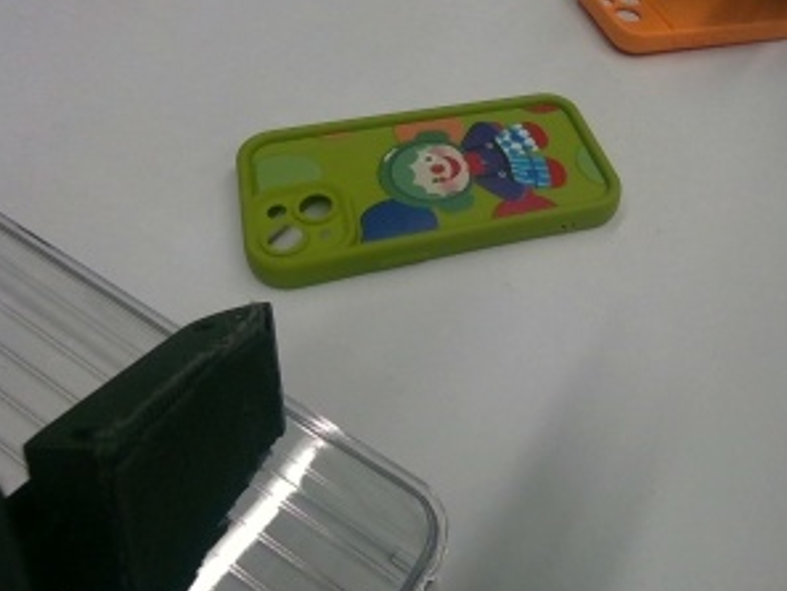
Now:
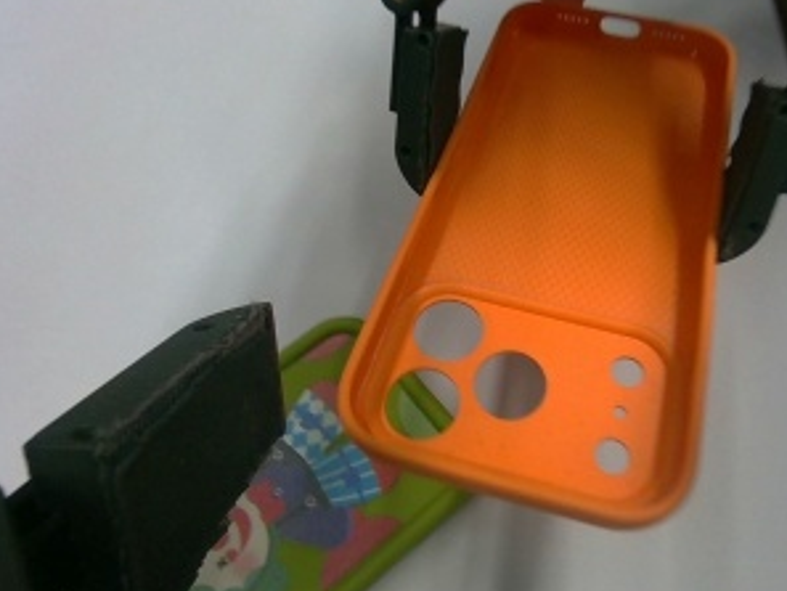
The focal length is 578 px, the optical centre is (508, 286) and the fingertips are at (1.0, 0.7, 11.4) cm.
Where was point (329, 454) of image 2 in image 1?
[523, 158]
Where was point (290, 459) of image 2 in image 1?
[496, 150]
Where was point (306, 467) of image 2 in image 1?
[505, 157]
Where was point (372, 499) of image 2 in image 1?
[542, 187]
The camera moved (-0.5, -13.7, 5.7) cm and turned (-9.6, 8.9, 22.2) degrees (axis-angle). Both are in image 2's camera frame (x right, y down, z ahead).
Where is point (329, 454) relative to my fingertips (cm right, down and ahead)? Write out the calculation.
Match in image 1: (523, 158)
Lens distortion: small
With the camera's turn undone = (523, 158) rotated by (9.6, -8.9, -22.2) degrees = (361, 73)
Shift in y = 73 − 454 = -381 px
Pixels from centre = 73 − 286 = -213 px
Depth = (focal length × move down − pixels from centre × move ahead) / shift = (578 × (-13.7) − (-213) × 5.7) / (-381) = (-7918.6 − (-1214.1)) / (-381) = -6704.5 / (-381) = 17.6 cm
Right of the camera = (x − centre x) × depth / focal length = (329 − 508) × 17.6 / 578 = -5.5 cm
Down from the camera = (y − centre y) × depth / focal length = (454 − 286) × 17.6 / 578 = 5.1 cm
From the fingertips = (right, down, depth) − fingertips = (-5.5, 5.1, 17.6) − (1.0, 0.7, 11.4) = (-6.5, 4.4, 6.2) cm
Between the fingers? no
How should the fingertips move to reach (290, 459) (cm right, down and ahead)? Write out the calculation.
Match in image 1: (496, 150)
Lens distortion: small
With the camera's turn undone = (496, 150) rotated by (9.6, -8.9, -22.2) degrees = (330, 75)
Shift in y = 75 − 459 = -384 px
Pixels from centre = 75 − 286 = -211 px
Depth = (focal length × move down − pixels from centre × move ahead) / shift = (578 × (-13.7) − (-211) × 5.7) / (-384) = (-7918.6 − (-1202.7)) / (-384) = -6715.9 / (-384) = 17.5 cm
Right of the camera = (x − centre x) × depth / focal length = (290 − 508) × 17.5 / 578 = -6.6 cm
Down from the camera = (y − centre y) × depth / focal length = (459 − 286) × 17.5 / 578 = 5.2 cm
From the fingertips = (right, down, depth) − fingertips = (-6.6, 5.2, 17.5) − (1.0, 0.7, 11.4) = (-7.6, 4.5, 6.1) cm
Between the fingers? no
